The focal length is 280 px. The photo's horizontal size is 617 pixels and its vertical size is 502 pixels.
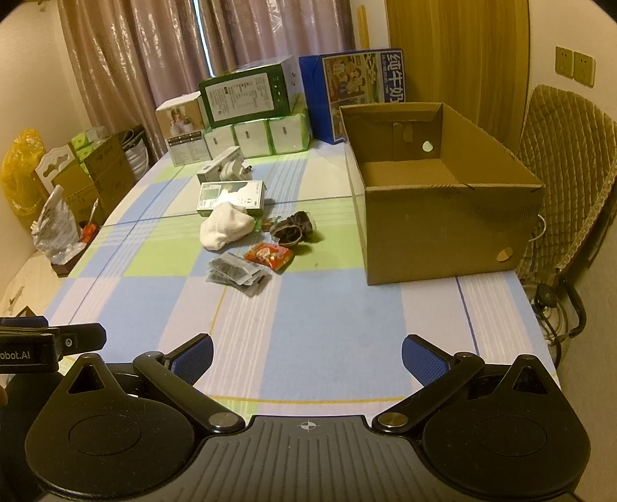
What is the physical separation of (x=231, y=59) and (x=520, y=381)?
1.755 meters

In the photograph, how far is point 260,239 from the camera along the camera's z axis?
442 millimetres

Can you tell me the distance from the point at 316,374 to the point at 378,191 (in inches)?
7.28

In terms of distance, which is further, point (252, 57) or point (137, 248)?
point (252, 57)

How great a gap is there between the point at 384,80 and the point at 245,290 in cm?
63.7

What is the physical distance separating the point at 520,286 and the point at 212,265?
0.411m

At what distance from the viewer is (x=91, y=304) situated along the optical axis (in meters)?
0.390

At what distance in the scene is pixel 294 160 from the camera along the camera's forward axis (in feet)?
2.068

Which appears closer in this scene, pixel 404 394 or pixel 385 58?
pixel 404 394

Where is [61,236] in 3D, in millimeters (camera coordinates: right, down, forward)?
(-1122, -138, 955)

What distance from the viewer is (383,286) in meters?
0.339

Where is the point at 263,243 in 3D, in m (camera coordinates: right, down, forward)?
(-0.066, -0.035, 0.427)

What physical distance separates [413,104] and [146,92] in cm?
165.3

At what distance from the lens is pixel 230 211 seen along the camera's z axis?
1.356 ft

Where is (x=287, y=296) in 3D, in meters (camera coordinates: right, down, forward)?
(-0.025, 0.036, 0.352)

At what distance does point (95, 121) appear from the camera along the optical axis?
56.70 inches

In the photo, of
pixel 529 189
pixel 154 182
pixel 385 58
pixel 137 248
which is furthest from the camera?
pixel 154 182

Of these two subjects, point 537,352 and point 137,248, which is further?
point 137,248

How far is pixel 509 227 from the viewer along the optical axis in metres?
0.269

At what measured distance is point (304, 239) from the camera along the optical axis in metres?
0.425

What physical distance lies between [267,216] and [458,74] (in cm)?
74.6

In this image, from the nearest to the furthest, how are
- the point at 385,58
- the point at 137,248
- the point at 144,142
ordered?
the point at 137,248
the point at 385,58
the point at 144,142

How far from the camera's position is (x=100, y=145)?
1.092 m
